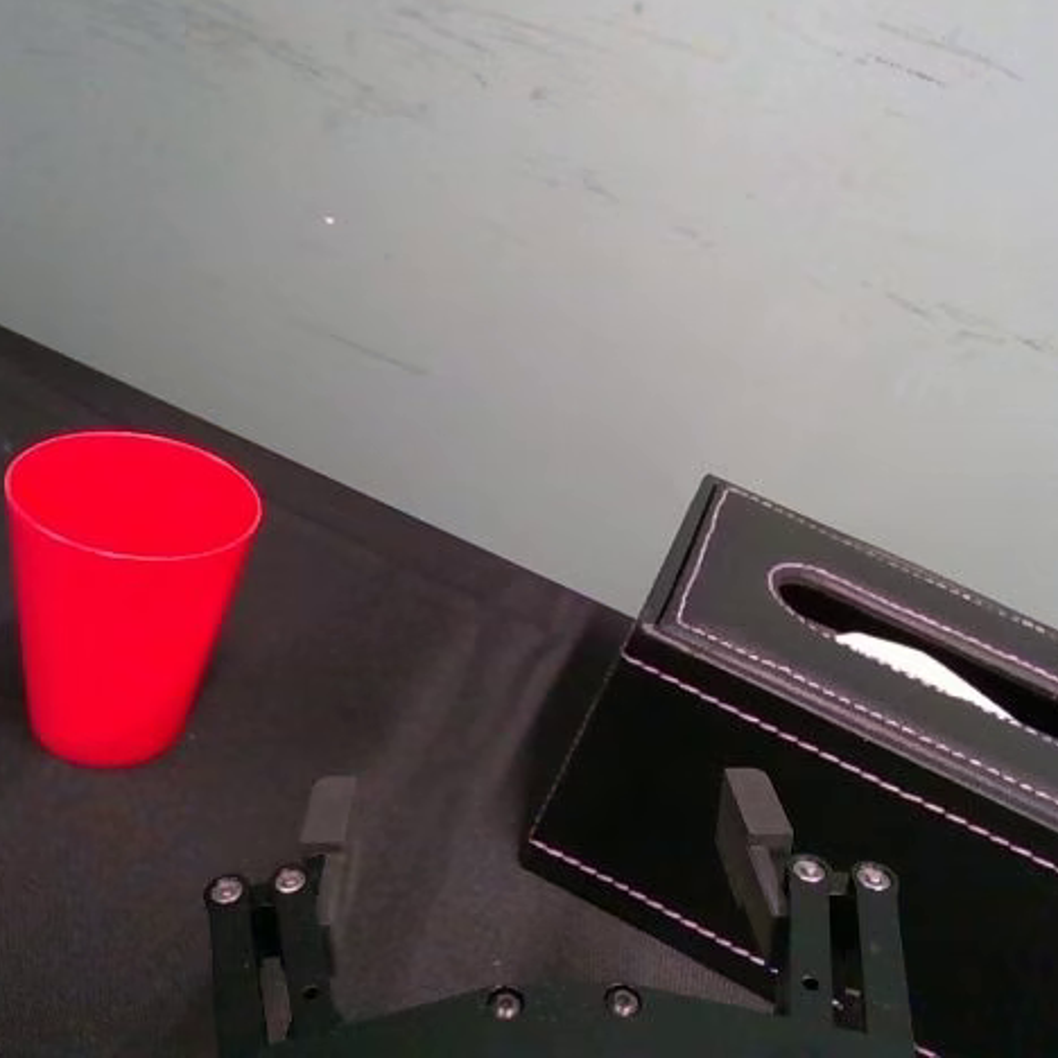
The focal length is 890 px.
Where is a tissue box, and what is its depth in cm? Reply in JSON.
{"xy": [1034, 830], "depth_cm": 21.3}
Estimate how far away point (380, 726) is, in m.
0.306
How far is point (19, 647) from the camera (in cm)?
28.4
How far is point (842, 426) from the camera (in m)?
0.635
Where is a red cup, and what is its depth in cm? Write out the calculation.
Location: (136, 525)
Opposite edges: (133, 432), (133, 762)
Apparent span = 762 - 432 = 330 px
Actual span ≈ 9.5 cm
Distance from the camera = focal length × actual span / apparent span = 890 × 9.5 / 330 = 25.6 cm
